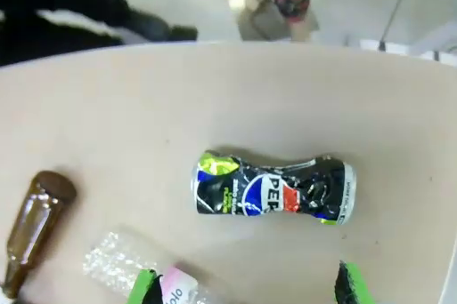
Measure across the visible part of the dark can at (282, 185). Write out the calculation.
True span ≈ 12.6 cm
Edge pixels: (193, 178), (355, 192)
Span in the image = √((355 - 193)² + (192 - 178)²) = 163 px
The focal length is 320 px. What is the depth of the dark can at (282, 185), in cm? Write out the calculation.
Distance from the camera = focal length · true span / span in the image = 320 · 12.6 / 163 = 24.7 cm
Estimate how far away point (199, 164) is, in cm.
25.2
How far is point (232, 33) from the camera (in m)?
1.089
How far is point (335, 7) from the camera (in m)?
1.030
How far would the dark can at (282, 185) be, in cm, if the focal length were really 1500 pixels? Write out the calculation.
Distance from the camera = focal length · true span / span in the image = 1500 · 12.6 / 163 = 116.0 cm
